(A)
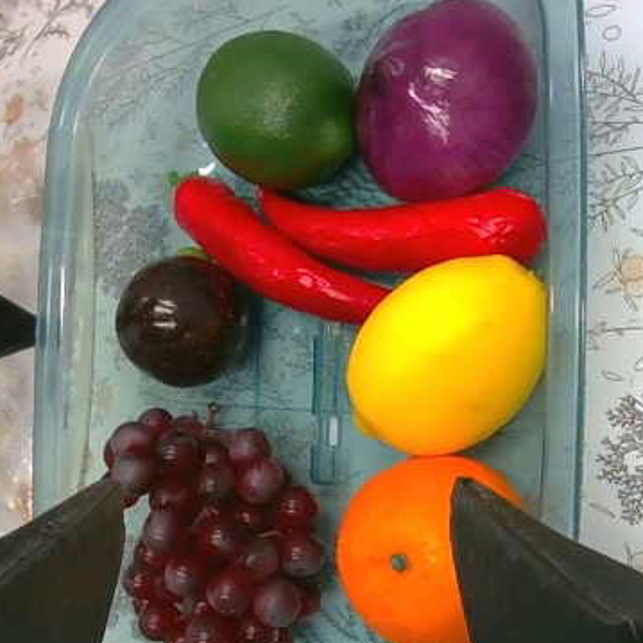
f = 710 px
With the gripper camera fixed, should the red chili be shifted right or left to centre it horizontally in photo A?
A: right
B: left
A: right
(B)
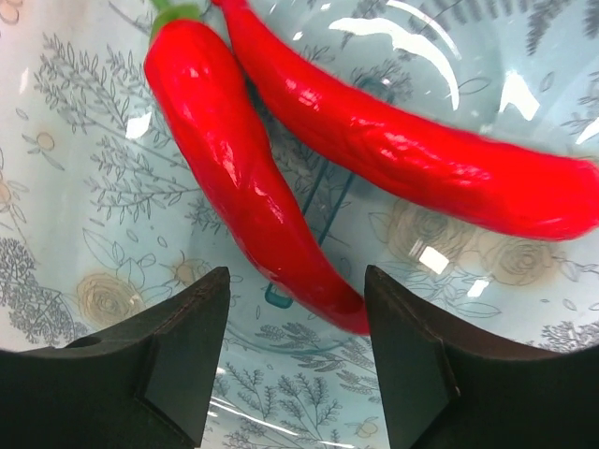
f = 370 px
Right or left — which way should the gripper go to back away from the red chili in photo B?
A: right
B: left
A: right
